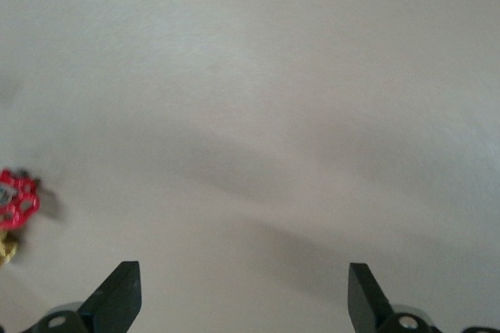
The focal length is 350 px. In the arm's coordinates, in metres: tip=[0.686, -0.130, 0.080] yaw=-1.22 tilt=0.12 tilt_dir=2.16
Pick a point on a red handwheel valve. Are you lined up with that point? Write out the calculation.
Red handwheel valve: pixel (5, 199)
Where the gripper would land: (266, 222)
Error right in the picture ≈ -0.178 m
Error up in the picture ≈ 0.020 m
Picture right, in the arm's axes = (cos(yaw), sin(yaw)) = (cos(-1.22), sin(-1.22)) = (0.344, -0.939)
Picture up, in the arm's axes = (-sin(yaw), cos(yaw)) = (0.939, 0.344)
Move = error right * picture right + error up * picture up = -0.178 * (0.344, -0.939) + 0.020 * (0.939, 0.344) = (-0.042, 0.174) m
New position = tip + move = (0.686, -0.130) + (-0.042, 0.174) = (0.644, 0.044) m
Distance to move = sqrt((-0.042)^2 + 0.174^2) = 0.179 m
Lined up (within 0.02 m)? 0.179 >= 0.02, so no
